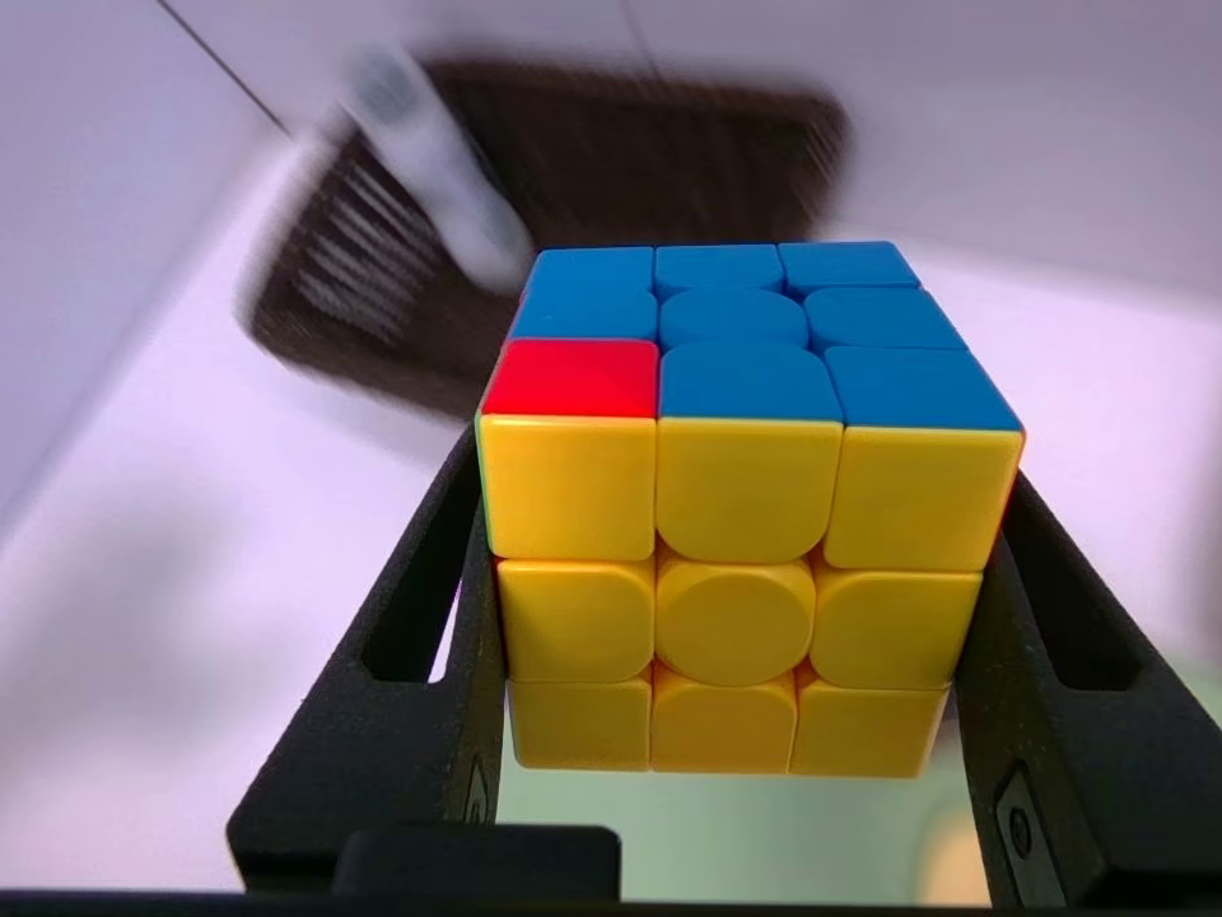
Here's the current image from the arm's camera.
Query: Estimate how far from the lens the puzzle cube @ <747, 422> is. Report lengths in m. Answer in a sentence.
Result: In camera coordinates, the puzzle cube @ <747, 422> has a depth of 0.086 metres.
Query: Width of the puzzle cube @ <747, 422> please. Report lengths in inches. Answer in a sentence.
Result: To grasp the puzzle cube @ <747, 422>, the gripper must open about 2.2 inches.
